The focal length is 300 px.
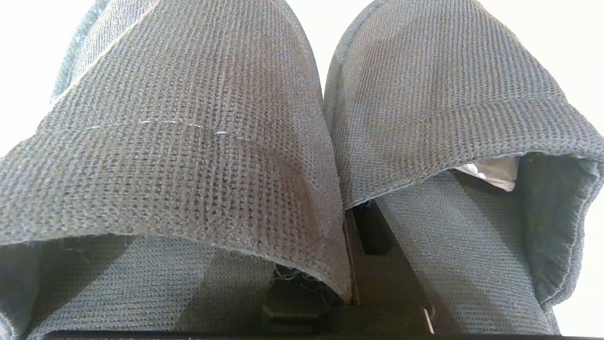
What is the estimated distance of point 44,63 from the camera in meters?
0.419

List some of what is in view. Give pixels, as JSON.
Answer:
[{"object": "slippers", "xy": [302, 141]}]
